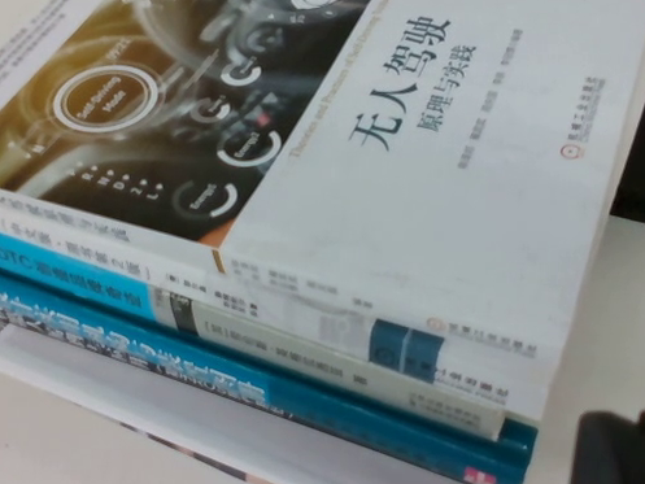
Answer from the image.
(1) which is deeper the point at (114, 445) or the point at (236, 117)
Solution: point at (114, 445)
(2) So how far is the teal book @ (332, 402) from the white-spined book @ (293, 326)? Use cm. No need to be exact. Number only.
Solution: 3
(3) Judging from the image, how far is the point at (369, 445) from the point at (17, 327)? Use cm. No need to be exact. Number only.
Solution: 14
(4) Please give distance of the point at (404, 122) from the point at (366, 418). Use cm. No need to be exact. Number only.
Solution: 10
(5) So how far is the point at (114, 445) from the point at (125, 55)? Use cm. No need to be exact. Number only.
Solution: 17
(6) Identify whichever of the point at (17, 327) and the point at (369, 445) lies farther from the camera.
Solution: point at (17, 327)
